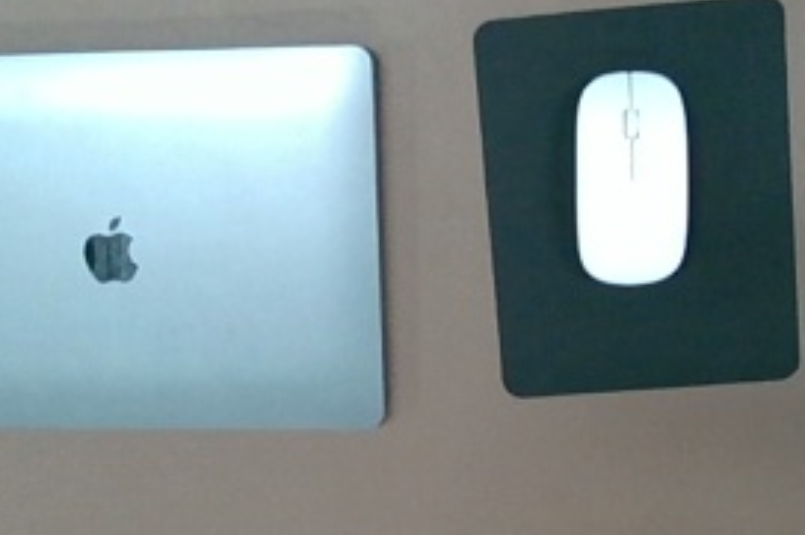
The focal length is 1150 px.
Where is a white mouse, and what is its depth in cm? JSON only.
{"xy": [634, 128], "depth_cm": 59.5}
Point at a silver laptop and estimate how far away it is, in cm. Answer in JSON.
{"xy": [102, 237], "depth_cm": 64.0}
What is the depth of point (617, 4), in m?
0.609
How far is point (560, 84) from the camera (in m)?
0.617
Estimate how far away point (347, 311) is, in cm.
63.8
